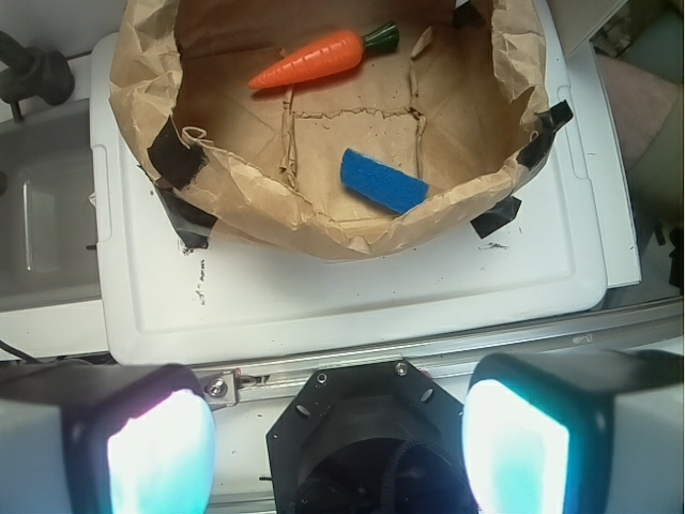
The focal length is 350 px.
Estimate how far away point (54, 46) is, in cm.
29.7
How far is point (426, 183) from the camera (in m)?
0.264
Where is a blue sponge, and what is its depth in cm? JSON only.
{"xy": [383, 180], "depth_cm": 26.9}
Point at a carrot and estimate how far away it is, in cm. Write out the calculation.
Pixel: (316, 59)
Edges: (248, 82), (397, 33)
Apparent size = √((397 - 248)² + (82 - 33)²) = 157 px
Actual size ≈ 12.9 cm
Distance from the camera = focal length × actual size / apparent size = 350 × 12.9 / 157 = 28.8 cm
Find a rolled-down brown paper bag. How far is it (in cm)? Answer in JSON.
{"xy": [258, 203], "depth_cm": 16.6}
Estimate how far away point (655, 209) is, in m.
0.464
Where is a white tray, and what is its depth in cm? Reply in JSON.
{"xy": [353, 305], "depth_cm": 28.2}
